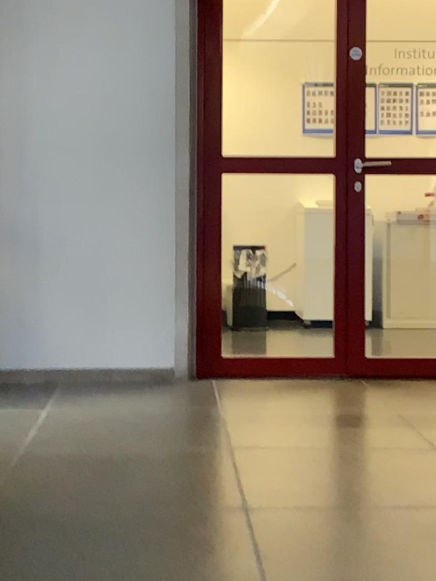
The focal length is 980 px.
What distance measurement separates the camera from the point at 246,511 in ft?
8.90

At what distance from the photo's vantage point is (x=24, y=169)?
4672 mm

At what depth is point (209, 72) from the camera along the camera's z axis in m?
4.71

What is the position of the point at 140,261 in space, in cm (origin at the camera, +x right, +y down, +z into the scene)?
(-38, -14, 473)

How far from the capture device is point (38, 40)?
15.2ft

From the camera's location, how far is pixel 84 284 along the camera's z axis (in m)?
4.72

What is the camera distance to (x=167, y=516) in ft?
8.75

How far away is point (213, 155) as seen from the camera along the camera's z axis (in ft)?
15.7

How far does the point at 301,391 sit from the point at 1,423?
143 centimetres

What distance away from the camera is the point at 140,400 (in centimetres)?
433

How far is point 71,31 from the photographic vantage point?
4621mm

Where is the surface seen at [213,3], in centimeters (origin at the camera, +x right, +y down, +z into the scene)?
(-2, -141, 471)

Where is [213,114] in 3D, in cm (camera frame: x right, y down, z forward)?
(-2, -87, 475)
